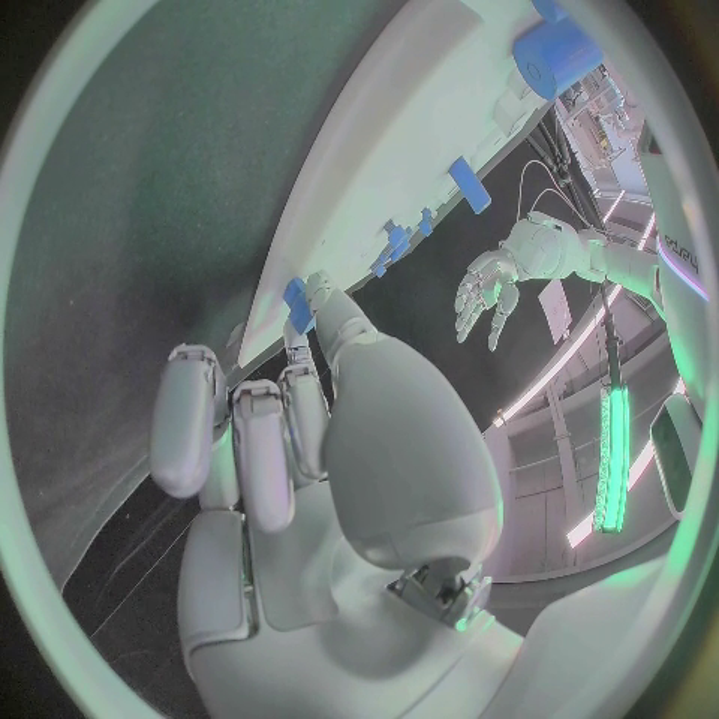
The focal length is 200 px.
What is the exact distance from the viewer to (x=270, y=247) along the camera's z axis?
9.0cm

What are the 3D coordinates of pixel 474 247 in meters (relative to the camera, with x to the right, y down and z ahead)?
(0.492, -0.361, 0.692)

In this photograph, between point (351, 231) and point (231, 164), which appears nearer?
point (231, 164)

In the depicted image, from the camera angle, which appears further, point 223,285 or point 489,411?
point 489,411

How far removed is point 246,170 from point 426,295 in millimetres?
981

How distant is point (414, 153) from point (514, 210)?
2.785 feet

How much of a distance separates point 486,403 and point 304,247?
134.5cm

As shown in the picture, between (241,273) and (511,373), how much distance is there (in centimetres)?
139.5

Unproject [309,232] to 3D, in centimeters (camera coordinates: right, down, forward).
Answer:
(-2.0, -4.5, 8.2)

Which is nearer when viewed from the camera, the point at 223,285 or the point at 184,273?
the point at 184,273

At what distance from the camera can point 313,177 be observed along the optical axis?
2.51 inches

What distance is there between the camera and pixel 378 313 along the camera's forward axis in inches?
40.04

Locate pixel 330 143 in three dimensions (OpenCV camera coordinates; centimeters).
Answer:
(-0.8, -6.0, 5.5)

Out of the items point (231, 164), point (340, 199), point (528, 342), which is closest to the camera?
point (231, 164)

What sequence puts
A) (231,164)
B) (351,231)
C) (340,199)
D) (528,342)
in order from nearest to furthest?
(231,164) → (340,199) → (351,231) → (528,342)

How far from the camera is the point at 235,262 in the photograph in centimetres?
7.8

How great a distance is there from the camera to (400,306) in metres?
0.99

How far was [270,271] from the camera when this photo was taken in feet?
0.32

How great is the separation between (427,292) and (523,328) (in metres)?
0.62

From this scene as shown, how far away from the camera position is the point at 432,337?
995mm

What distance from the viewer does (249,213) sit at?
6.3 cm

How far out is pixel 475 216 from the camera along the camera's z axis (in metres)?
0.63

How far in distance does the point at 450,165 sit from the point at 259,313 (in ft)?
0.56
